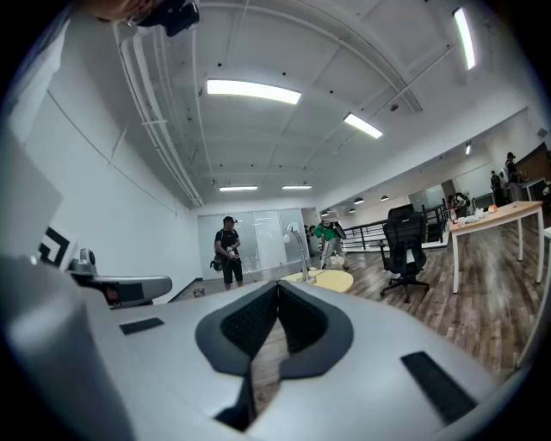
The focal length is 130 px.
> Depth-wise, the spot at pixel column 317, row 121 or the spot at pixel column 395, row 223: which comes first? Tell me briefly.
Closer: the spot at pixel column 395, row 223
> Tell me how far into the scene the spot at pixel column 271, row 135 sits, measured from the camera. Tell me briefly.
About 3.21 metres from the camera.
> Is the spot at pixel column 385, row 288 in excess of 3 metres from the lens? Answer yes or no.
no
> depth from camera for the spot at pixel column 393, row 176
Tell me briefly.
The spot at pixel column 393, row 176 sits about 2.86 metres away.
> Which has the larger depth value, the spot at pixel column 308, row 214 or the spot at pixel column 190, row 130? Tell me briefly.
It's the spot at pixel column 308, row 214.
